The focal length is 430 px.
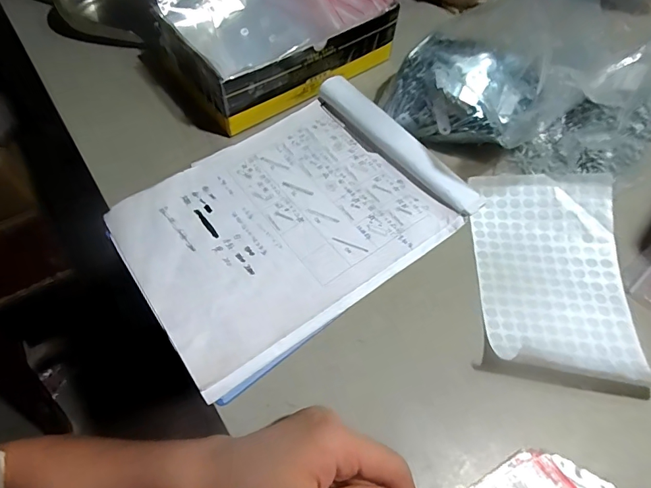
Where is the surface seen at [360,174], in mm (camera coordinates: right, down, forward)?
(35, -72, 442)

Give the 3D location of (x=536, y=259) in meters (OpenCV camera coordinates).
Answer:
(0.196, 0.014, 0.420)

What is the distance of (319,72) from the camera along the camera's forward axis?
0.492 m

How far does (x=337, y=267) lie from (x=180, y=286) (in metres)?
0.142

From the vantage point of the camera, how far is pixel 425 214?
1.389ft

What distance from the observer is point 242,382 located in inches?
13.23

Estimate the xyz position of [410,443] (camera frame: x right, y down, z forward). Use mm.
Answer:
(63, 151, 333)

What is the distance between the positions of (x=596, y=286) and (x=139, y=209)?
0.432 metres

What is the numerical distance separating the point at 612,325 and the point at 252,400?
0.311 m

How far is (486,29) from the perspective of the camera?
45.3cm

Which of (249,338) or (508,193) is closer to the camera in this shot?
(249,338)

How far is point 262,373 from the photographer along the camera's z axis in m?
0.342

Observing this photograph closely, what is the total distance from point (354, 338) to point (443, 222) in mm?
144

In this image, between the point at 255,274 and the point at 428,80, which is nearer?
the point at 255,274

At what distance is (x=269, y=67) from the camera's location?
0.438 meters

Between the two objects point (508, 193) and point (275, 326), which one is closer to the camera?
point (275, 326)

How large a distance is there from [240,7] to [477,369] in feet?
1.591

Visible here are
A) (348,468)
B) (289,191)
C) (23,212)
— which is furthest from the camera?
(23,212)

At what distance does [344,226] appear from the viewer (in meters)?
0.417

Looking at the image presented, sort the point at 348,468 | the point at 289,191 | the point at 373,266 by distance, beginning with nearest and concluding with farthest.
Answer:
1. the point at 348,468
2. the point at 373,266
3. the point at 289,191

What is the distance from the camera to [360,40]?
0.496 metres

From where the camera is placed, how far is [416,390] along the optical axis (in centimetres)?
35.2

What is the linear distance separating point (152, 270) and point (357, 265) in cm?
18.6
